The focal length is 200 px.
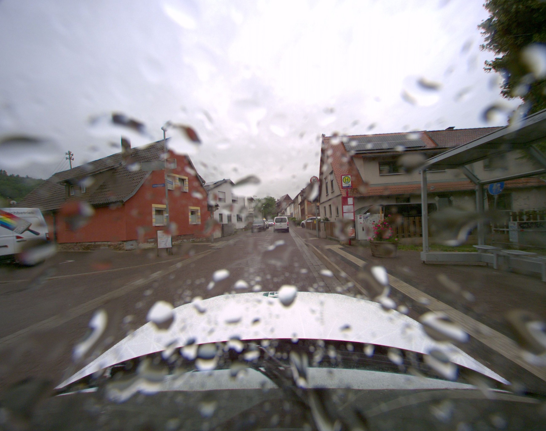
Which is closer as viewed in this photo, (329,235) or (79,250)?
(329,235)

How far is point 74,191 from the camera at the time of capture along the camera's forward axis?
14.4 metres

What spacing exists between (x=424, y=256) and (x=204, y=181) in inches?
711

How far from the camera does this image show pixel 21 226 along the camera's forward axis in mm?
8339

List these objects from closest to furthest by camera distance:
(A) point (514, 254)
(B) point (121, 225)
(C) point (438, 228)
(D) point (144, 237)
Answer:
(A) point (514, 254) < (C) point (438, 228) < (B) point (121, 225) < (D) point (144, 237)

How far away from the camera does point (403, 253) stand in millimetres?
6726

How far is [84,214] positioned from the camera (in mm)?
13135

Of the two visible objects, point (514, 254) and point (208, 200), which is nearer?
point (514, 254)

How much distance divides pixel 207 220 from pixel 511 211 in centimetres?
1849

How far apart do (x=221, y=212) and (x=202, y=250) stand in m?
17.9

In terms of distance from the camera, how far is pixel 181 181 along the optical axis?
16.0 m

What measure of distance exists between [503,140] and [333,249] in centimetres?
533

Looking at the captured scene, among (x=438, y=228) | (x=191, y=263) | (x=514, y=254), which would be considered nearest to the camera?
(x=514, y=254)

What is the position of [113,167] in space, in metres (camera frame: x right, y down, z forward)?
(-12.10, -3.39, 15.10)

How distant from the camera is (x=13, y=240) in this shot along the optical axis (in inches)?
319

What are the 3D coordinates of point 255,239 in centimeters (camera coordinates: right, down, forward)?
(-168, 198, 1635)

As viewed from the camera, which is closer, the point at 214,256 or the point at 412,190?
the point at 214,256

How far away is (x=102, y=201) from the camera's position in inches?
485

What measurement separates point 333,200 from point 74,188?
19.0 m

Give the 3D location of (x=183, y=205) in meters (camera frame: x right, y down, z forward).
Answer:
(-7.01, -0.68, 15.36)

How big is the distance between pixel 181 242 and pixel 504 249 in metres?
15.9

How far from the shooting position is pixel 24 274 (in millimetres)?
7300

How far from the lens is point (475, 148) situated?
3.77m
